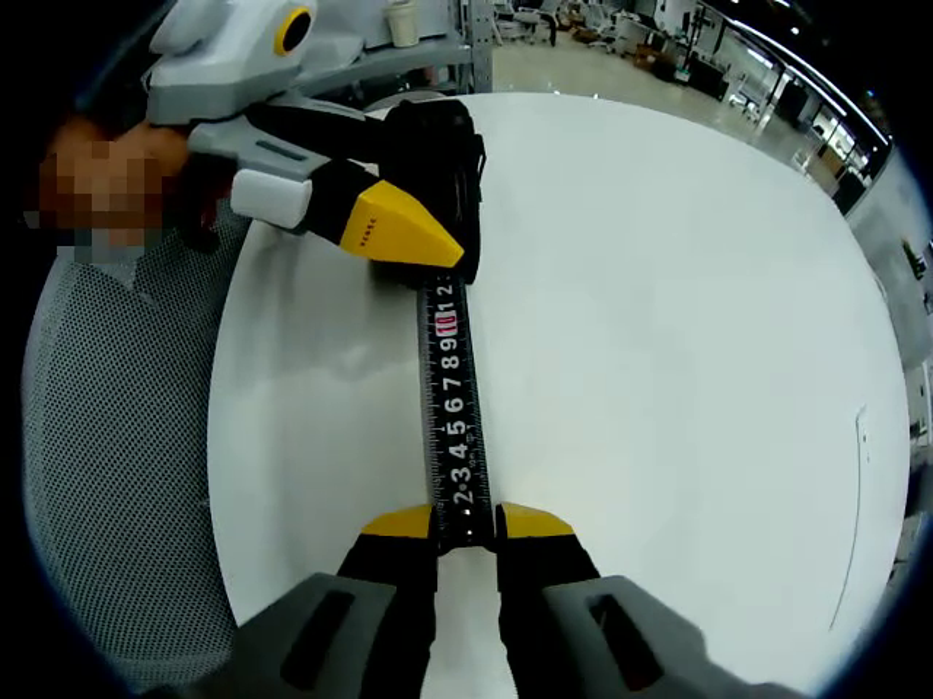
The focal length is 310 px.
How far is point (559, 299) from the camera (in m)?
0.16
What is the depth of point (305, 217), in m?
0.10
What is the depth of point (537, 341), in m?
0.16
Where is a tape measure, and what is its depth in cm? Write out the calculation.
Location: (458, 476)
Edge pixels: (424, 416), (479, 409)
Size in pixels = sqrt((479 - 424)**2 + (416 - 409)**2) = 55 px
True size ~ 2.2 cm
Depth = focal length * true size / size in pixels = 310 * 2.2 / 55 = 12.4 cm
